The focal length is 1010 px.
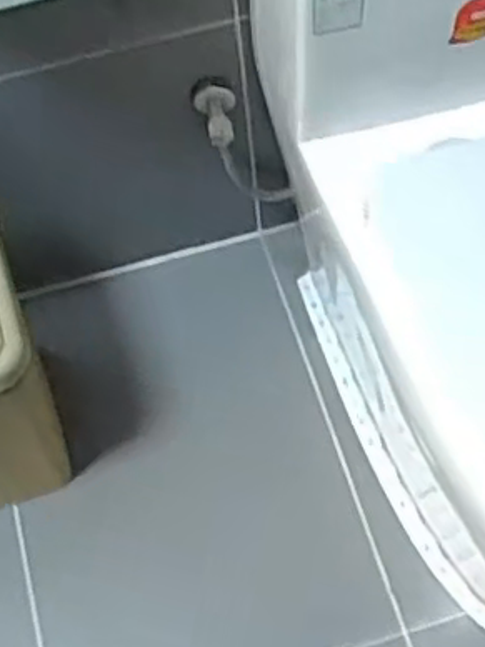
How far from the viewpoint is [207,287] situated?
1400 millimetres

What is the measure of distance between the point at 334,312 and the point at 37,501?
456 millimetres

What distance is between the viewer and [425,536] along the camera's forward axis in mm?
1178

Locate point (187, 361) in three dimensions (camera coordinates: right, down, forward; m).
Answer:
(-0.075, 0.052, 1.392)

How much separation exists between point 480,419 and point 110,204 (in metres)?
0.651

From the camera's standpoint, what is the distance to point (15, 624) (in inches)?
47.59

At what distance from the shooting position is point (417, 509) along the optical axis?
1.191 metres

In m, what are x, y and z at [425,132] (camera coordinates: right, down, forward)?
(0.183, -0.189, 1.003)

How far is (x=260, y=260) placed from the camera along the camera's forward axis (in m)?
1.407

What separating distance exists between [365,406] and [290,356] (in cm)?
18.1

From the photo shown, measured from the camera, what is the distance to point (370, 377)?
4.172ft

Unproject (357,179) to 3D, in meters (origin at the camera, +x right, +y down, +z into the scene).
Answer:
(0.115, -0.142, 1.001)

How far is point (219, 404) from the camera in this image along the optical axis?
139.9 cm

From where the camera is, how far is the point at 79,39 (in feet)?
3.612

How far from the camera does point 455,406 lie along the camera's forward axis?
0.887m

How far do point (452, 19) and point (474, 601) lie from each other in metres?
0.639

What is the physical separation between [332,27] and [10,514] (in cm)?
71.6
